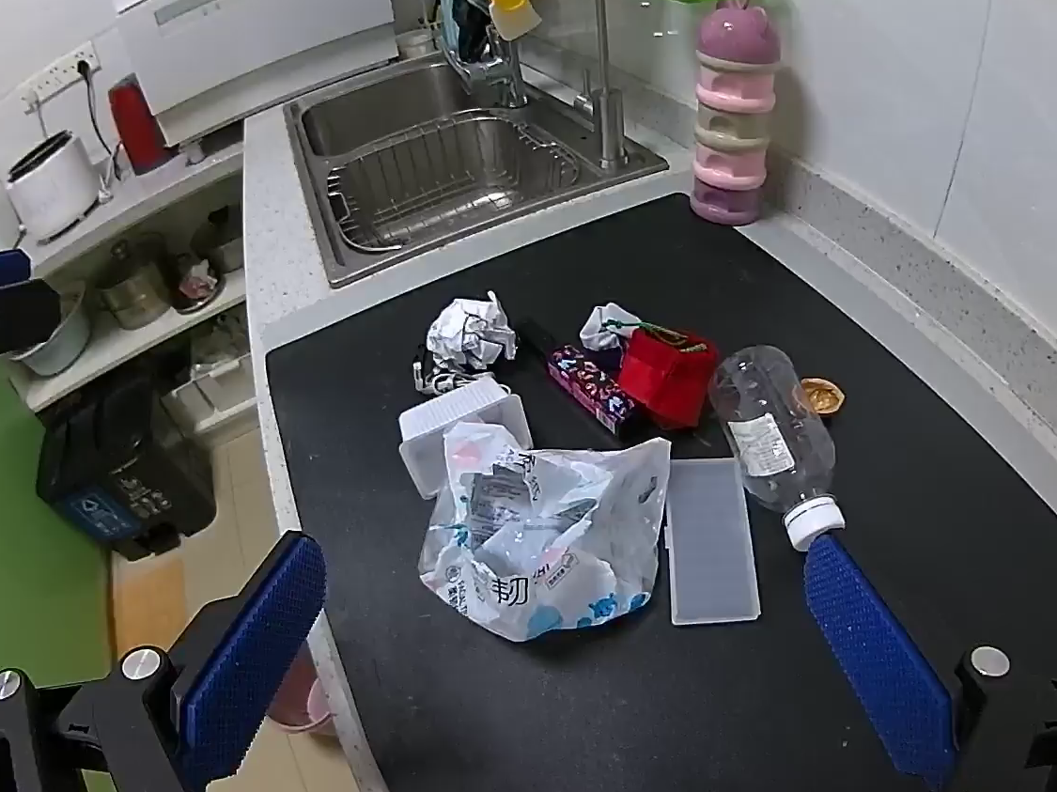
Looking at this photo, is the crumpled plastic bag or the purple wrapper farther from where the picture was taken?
The purple wrapper.
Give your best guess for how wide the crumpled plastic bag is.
About 5.2 inches.
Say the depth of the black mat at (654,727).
About 10.1 inches.
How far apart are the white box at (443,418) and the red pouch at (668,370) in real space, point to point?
About 5.6 inches.
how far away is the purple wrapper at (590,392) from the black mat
About 8.6 inches.
